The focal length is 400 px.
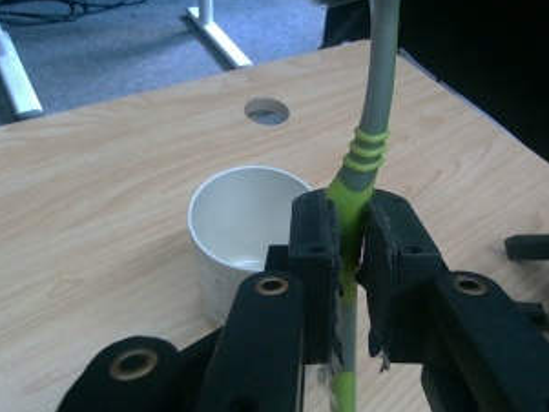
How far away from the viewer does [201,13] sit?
62.78 inches

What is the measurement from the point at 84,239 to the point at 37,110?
110.4 cm

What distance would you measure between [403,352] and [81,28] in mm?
1822

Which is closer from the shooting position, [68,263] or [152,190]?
[68,263]

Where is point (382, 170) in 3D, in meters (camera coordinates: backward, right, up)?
(-0.399, 0.111, 0.037)

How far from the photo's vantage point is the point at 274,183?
0.830 ft

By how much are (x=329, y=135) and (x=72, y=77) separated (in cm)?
125.1

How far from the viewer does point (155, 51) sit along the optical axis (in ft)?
5.024

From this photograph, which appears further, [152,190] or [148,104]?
[148,104]

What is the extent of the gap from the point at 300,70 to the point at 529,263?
34.2 cm

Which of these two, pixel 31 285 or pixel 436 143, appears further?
pixel 436 143

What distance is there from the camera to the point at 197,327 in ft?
0.911

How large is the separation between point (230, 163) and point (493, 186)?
0.905 feet

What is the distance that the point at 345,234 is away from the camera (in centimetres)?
10.6

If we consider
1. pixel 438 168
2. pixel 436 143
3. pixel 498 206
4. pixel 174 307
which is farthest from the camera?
pixel 436 143

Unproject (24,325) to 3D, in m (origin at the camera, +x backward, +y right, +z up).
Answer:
(-0.270, -0.161, -0.078)

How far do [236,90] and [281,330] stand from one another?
0.429m

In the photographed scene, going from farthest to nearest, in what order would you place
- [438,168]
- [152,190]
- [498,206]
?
[438,168], [498,206], [152,190]

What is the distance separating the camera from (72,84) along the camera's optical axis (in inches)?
53.42

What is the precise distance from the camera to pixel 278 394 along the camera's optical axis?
50mm

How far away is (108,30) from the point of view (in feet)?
5.238

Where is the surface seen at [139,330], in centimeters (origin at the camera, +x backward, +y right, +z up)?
(-27.3, -9.0, -8.4)

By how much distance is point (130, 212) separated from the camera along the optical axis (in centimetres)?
33.6
